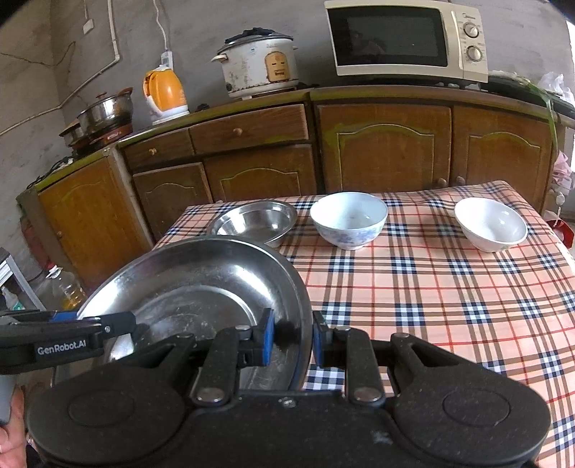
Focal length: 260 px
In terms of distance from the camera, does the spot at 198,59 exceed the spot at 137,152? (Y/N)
Y.
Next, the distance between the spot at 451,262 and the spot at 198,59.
1.359 m.
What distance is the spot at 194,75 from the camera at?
1.075 m.
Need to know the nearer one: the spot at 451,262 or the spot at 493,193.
The spot at 451,262.
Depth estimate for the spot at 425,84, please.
0.611 m.
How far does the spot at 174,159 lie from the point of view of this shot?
0.844 m.
